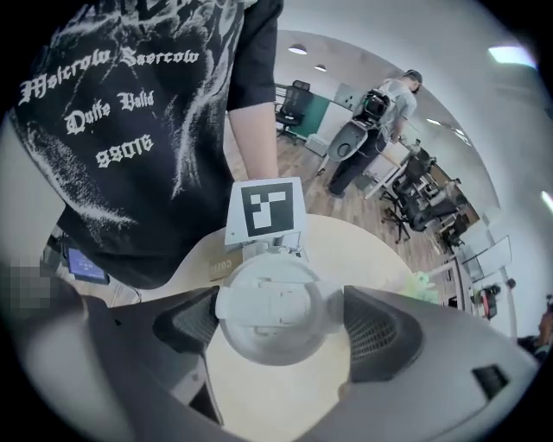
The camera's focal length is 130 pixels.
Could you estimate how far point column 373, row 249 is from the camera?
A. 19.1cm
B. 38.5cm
B. 38.5cm
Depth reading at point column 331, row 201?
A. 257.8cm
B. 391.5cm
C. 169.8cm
C. 169.8cm
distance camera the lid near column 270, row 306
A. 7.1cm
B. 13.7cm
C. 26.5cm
A. 7.1cm
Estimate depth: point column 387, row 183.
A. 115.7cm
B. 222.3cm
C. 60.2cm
B. 222.3cm
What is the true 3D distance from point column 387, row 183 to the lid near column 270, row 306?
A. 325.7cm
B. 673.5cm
A. 325.7cm
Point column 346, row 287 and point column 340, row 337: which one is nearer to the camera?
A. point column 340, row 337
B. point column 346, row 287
B. point column 346, row 287
